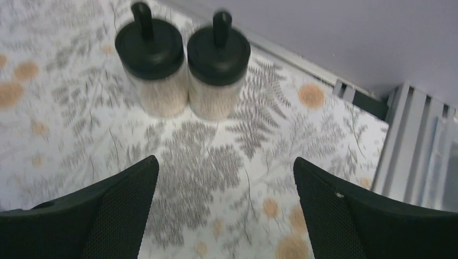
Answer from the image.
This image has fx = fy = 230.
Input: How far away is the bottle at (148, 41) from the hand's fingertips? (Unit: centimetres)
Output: 13.7 cm
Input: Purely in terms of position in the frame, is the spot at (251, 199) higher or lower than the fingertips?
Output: lower
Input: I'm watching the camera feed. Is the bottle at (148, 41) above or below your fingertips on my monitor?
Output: above
